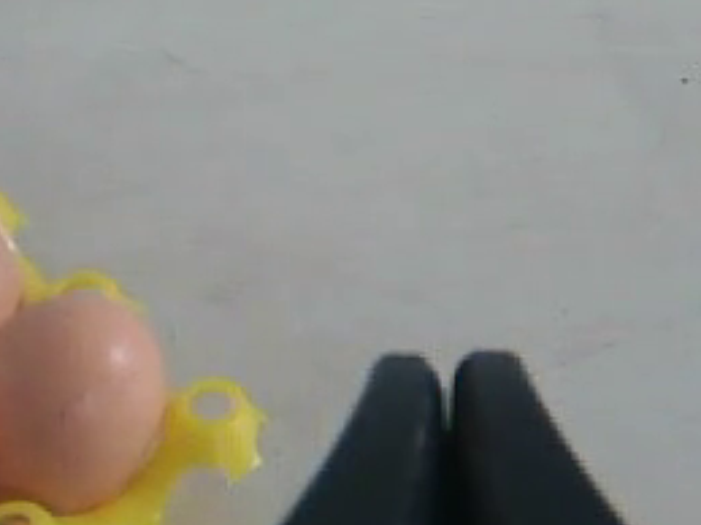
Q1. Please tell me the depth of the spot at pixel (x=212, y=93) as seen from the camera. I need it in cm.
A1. About 44.9 cm.

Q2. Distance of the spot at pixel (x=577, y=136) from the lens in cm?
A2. Roughly 41.2 cm.

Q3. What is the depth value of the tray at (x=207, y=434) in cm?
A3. Approximately 27.8 cm.

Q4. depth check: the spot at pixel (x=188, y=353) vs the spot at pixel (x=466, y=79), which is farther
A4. The spot at pixel (x=466, y=79), it's more distant.

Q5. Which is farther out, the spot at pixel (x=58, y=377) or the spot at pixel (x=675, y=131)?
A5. Probably the spot at pixel (x=675, y=131).

